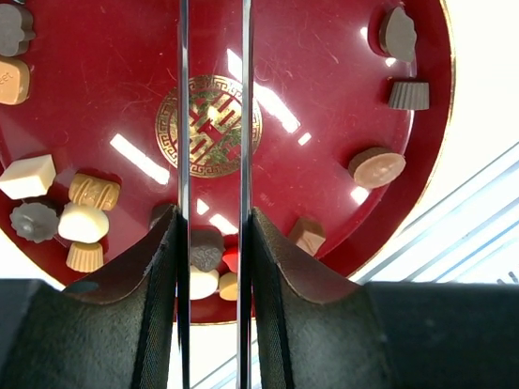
Horizontal move in the image needed to bring the chocolate at pixel x=376, y=166 to the red plate at pixel x=101, y=58: left.
The way the red plate at pixel x=101, y=58 must go, vertically in the frame, to land at the chocolate at pixel x=376, y=166 is down.
